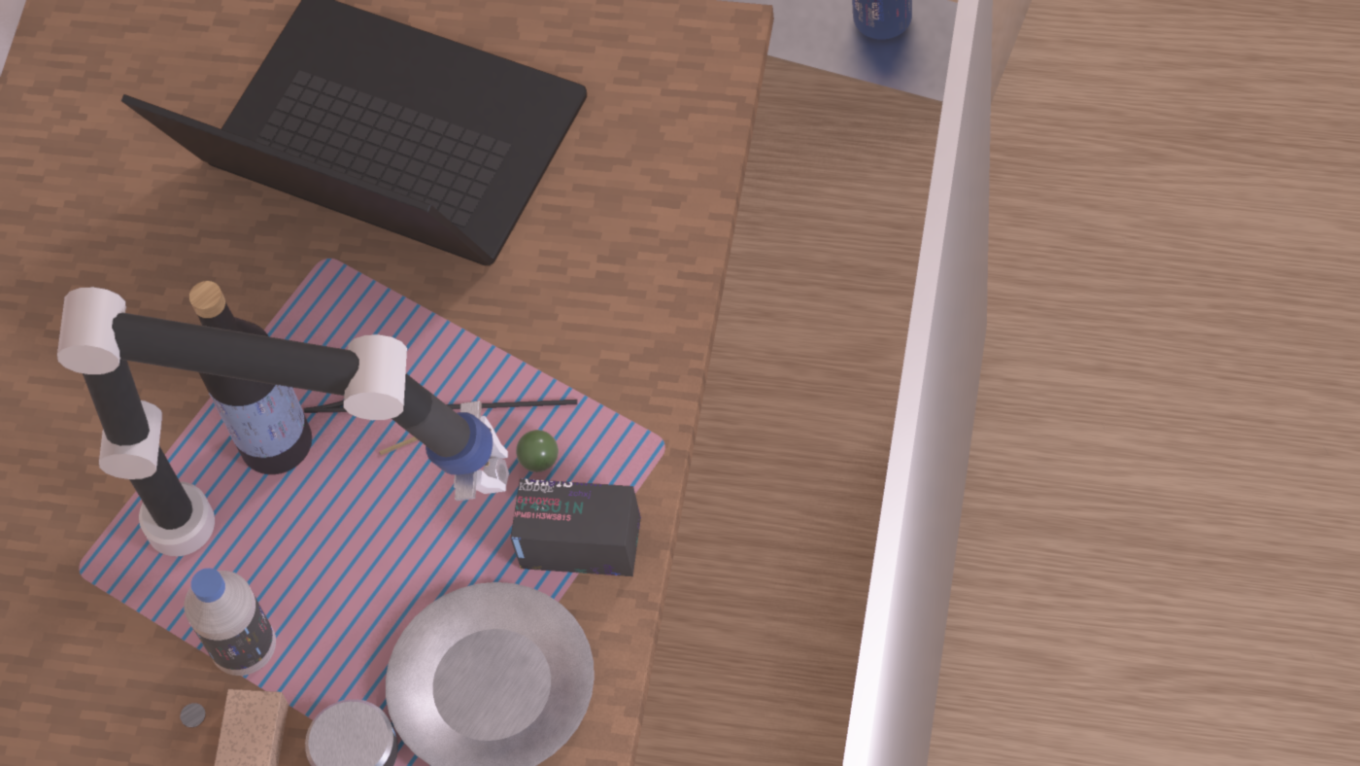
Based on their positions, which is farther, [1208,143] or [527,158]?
[1208,143]

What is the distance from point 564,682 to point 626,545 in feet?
0.476

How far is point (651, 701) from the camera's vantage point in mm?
3392

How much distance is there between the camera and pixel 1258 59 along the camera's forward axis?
375.5 cm

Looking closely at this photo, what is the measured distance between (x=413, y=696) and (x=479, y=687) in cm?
6.4

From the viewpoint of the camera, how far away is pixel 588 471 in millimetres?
2774

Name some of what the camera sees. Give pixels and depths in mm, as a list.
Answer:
- plate [490,678]: 2674 mm
- box [576,527]: 2664 mm

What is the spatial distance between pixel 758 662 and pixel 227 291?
87.5 centimetres

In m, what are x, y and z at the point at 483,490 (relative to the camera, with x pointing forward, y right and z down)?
(2.656, -0.190, 0.104)

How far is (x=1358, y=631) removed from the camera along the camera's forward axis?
3352 millimetres

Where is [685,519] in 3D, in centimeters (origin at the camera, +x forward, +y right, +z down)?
(350.5, 0.7, 17.4)

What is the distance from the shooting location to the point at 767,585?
3.451 m

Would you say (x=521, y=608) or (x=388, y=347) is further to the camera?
(x=521, y=608)

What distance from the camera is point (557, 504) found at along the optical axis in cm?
267.8

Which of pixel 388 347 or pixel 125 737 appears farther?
pixel 125 737

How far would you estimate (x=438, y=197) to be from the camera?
9.615ft

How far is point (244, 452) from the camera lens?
2.775m

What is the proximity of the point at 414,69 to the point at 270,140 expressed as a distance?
0.575ft
